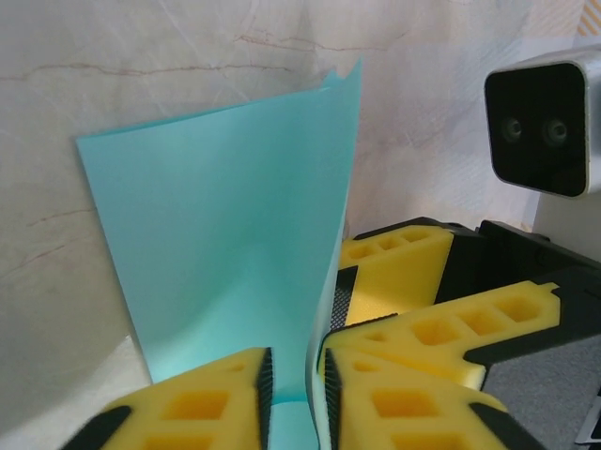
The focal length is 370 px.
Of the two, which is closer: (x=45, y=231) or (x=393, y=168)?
(x=45, y=231)

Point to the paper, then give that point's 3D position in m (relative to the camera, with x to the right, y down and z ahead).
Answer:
[224,235], at (-0.020, 0.003, 0.105)

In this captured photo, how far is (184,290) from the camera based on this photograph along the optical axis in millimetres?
100

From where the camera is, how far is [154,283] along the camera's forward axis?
0.304 feet

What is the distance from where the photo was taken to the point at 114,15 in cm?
7.0

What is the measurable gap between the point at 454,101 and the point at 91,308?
0.673 ft

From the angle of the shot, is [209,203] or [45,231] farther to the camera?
[209,203]

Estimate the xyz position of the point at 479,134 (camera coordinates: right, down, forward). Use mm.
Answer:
(131, -65, 260)

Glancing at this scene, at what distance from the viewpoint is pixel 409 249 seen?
13.7 cm

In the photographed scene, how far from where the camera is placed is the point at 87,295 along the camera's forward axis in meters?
0.081

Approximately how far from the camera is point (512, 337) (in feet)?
0.282

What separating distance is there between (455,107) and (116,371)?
0.211 metres

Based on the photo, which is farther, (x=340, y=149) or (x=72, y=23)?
(x=340, y=149)

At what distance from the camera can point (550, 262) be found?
123mm

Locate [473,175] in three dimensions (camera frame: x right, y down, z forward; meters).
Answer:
(0.134, -0.038, 0.275)

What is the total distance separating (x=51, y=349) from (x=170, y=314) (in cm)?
2.8

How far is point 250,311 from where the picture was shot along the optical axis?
0.388ft

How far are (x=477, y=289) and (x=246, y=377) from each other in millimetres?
115
